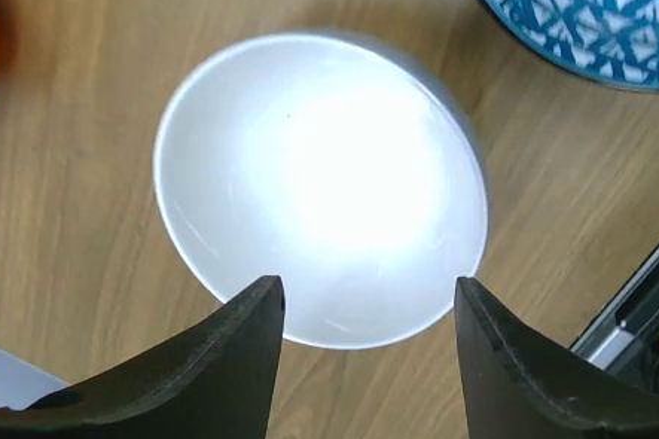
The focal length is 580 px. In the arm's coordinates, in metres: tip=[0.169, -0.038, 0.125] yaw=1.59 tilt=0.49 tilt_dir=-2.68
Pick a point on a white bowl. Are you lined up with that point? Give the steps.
White bowl: at (322, 185)
Spot straight below the gripper: (432, 155)
Error right in the picture ≈ -0.048 m
Error up in the picture ≈ -0.016 m
Picture right, in the arm's axes = (cos(yaw), sin(yaw)) = (cos(1.59), sin(1.59)) = (-0.019, 1.000)
Picture up, in the arm's axes = (-sin(yaw), cos(yaw)) = (-1.000, -0.019)
Move = error right * picture right + error up * picture up = -0.048 * (-0.019, 1.000) + (-0.016) * (-1.000, -0.019) = (0.017, -0.048) m
Target = tip + move = (0.169, -0.038) + (0.017, -0.048) = (0.186, -0.086) m
Distance to move = sqrt(0.017^2 + (-0.048)^2) = 0.051 m
Lined up (within 0.02 m)? 0.051 >= 0.02, so no
